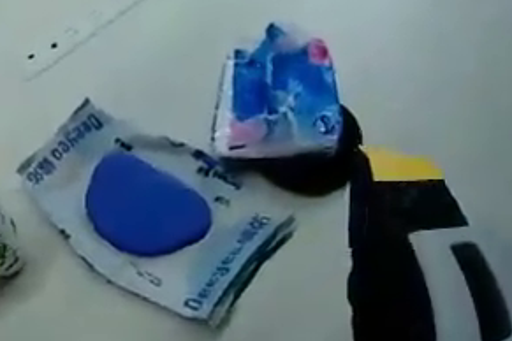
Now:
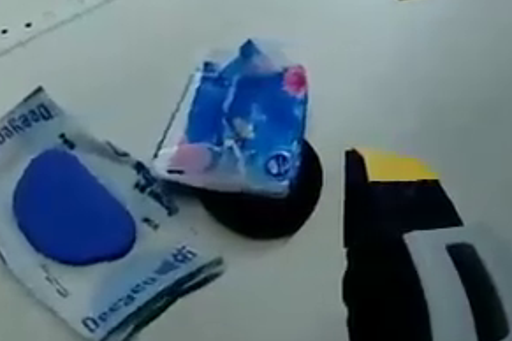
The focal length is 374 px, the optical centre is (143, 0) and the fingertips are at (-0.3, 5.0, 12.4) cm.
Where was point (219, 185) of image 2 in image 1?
[278, 152]
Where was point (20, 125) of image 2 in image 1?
[75, 138]
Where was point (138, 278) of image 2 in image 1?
[225, 251]
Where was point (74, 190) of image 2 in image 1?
[143, 186]
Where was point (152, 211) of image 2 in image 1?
[221, 190]
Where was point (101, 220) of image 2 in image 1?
[176, 208]
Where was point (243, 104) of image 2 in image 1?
[281, 78]
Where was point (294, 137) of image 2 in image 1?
[331, 100]
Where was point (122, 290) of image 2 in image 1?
[213, 266]
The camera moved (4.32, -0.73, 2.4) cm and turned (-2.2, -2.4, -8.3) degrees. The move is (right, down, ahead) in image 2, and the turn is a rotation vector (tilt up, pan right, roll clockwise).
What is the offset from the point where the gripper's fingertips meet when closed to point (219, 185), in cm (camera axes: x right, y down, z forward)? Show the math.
Match in image 1: (278, 152)
Lens distortion: too large to triangulate
Estimated depth ≈ 22.4 cm
Right of the camera ≈ 5.1 cm
Down from the camera ≈ 12.4 cm
Offset = (right, down, depth) - fingertips = (5.1, 12.4, 22.4) - (-0.3, 5.0, 12.4) = (5.4, 7.4, 10.0) cm
Between the fingers? no
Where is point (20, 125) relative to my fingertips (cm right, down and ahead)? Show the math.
Match in image 1: (75, 138)
Lens distortion: too large to triangulate
Estimated depth ≈ 30.3 cm
Right of the camera ≈ -10.9 cm
Down from the camera ≈ 11.0 cm
Offset = (right, down, depth) - fingertips = (-10.9, 11.0, 30.3) - (-0.3, 5.0, 12.4) = (-10.6, 6.0, 17.9) cm
Between the fingers? no
